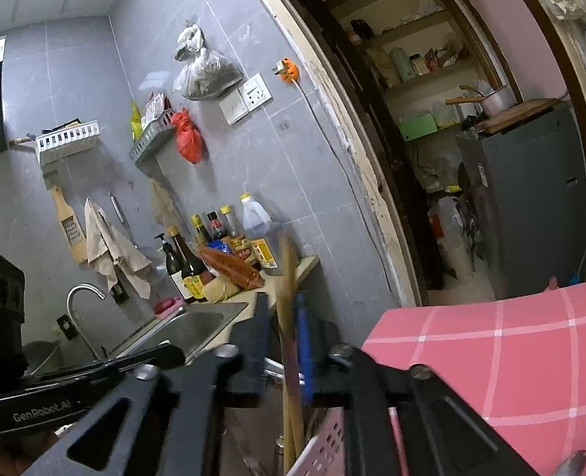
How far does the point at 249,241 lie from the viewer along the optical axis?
78.5cm

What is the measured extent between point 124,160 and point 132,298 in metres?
0.544

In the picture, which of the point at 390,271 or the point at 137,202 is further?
the point at 137,202

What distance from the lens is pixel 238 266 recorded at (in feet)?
2.384

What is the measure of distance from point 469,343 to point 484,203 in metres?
1.003

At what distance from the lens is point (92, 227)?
0.697m

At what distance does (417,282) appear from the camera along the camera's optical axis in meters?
0.738

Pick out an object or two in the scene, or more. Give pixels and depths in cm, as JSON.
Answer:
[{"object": "holder", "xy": [320, 453], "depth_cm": 11.7}]

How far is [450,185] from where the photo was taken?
1.553m

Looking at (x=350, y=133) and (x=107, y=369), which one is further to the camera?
(x=350, y=133)

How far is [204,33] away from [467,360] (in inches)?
39.77

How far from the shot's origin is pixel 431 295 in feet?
4.807

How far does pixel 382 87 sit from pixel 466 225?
1.058 metres

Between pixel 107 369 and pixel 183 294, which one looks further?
pixel 183 294

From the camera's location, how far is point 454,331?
0.878 feet

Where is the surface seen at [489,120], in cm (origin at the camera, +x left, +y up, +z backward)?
(-84.4, 48.7, -79.7)

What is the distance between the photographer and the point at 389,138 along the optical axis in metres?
1.313

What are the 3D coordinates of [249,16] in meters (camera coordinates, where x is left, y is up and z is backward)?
(0.112, 0.629, -0.541)
